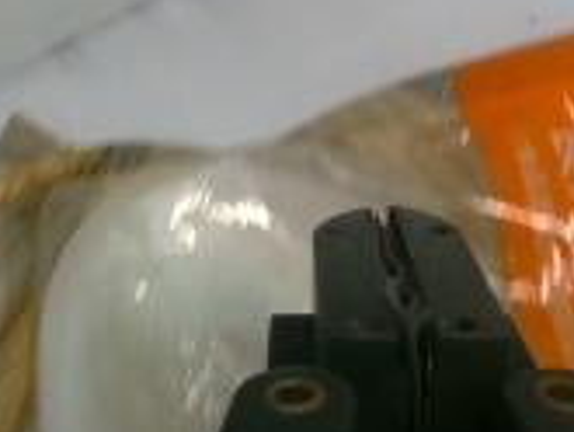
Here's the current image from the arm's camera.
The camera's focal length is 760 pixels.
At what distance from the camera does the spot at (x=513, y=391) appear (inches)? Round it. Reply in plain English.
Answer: Looking through the camera, the spot at (x=513, y=391) is about 3 in away.
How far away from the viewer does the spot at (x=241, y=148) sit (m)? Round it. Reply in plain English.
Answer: The spot at (x=241, y=148) is at a depth of 0.19 m.
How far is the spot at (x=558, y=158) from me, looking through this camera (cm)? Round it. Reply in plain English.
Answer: In this image, the depth of the spot at (x=558, y=158) is roughly 19 cm.
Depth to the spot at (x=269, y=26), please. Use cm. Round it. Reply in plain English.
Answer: Looking through the camera, the spot at (x=269, y=26) is about 21 cm away.
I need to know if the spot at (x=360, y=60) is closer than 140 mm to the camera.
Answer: no
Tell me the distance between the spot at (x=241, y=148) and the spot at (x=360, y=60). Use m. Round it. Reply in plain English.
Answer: The 3D distance between the spot at (x=241, y=148) and the spot at (x=360, y=60) comes to 0.04 m.
